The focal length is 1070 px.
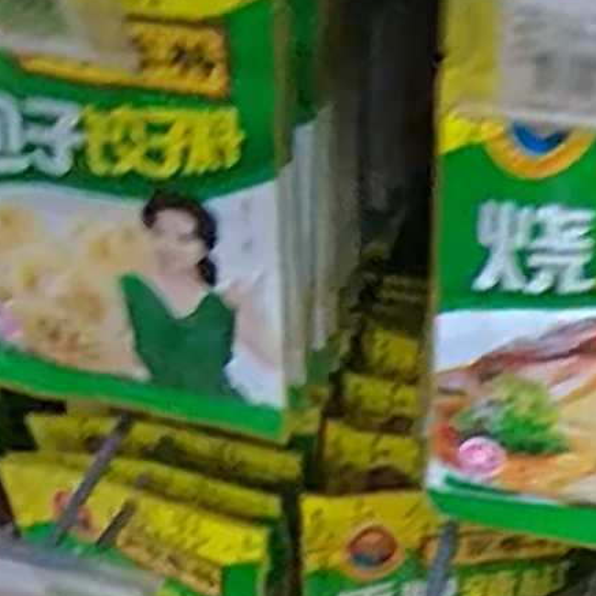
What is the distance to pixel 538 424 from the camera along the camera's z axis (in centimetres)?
32.0

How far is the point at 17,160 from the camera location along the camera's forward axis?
13.25 inches

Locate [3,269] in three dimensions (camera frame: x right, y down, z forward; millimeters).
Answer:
(-100, -9, 369)

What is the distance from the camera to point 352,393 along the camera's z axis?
0.521 m

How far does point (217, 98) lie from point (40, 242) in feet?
0.287

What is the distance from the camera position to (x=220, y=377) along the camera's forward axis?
1.220ft

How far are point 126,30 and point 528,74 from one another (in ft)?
0.390

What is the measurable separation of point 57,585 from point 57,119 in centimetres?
17.8

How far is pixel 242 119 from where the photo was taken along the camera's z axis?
0.302 meters

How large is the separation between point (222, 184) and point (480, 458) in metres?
0.117

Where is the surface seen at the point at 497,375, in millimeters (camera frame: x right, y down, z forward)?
(60, 23, 317)

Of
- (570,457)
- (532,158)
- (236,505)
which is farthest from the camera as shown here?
(236,505)

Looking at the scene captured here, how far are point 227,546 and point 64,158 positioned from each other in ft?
0.634

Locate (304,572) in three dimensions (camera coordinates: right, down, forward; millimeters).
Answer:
(3, 127, 485)

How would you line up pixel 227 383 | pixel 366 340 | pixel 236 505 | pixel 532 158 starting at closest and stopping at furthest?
pixel 532 158 → pixel 227 383 → pixel 236 505 → pixel 366 340

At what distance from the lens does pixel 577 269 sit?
0.292 metres

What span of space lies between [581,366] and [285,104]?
11.3 cm

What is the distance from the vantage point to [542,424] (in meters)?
0.319

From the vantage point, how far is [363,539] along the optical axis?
0.475m

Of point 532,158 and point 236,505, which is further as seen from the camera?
point 236,505

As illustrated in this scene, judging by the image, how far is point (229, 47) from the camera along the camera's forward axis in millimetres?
292

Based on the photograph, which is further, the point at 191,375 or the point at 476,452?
the point at 191,375
